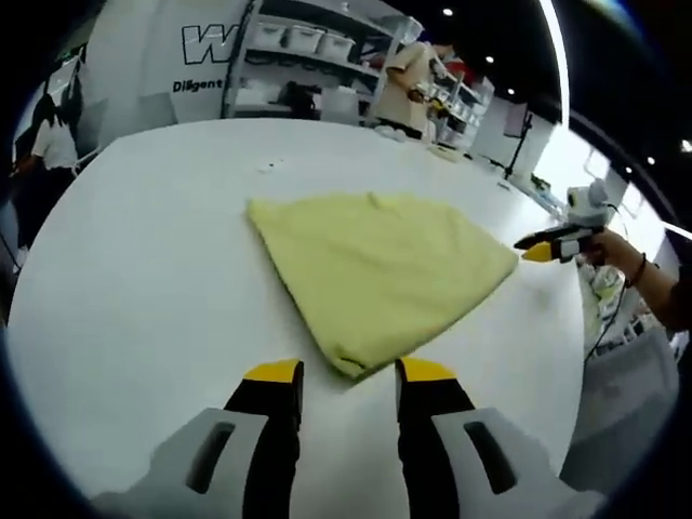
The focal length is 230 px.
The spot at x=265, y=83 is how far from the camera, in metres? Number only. 1.55
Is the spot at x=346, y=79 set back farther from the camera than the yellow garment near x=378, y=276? Yes
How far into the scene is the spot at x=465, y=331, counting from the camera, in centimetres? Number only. 19
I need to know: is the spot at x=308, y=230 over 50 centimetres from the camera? No
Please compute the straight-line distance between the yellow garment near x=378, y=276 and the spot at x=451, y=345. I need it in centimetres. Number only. 9
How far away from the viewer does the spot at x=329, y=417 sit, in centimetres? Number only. 11
